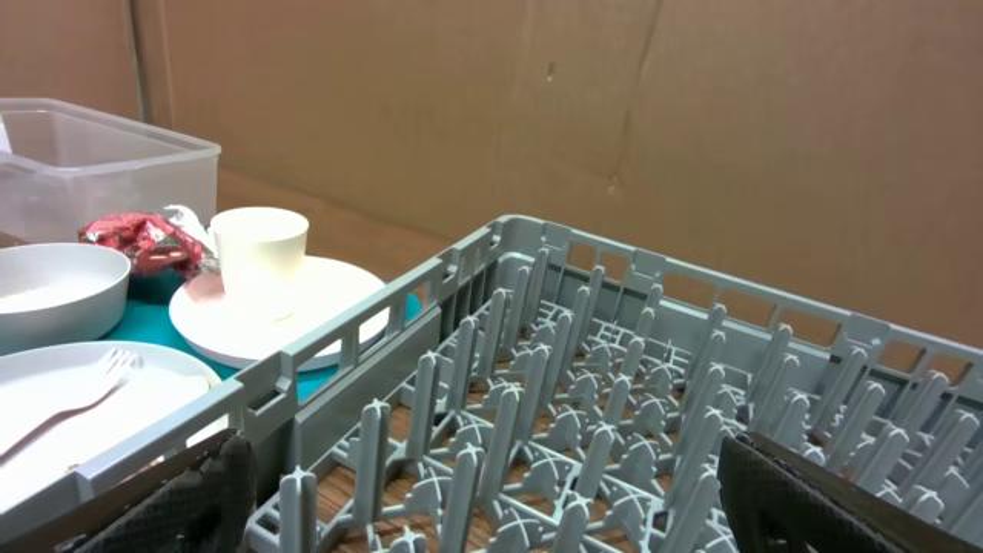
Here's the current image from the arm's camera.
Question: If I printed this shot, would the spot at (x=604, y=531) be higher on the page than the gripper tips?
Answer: no

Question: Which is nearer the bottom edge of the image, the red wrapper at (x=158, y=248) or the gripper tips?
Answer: the gripper tips

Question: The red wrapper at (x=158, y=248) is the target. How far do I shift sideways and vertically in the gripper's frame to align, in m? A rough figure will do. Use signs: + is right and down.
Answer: (-0.28, 0.08)

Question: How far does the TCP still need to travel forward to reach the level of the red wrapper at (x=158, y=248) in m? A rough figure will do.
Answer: 0.31

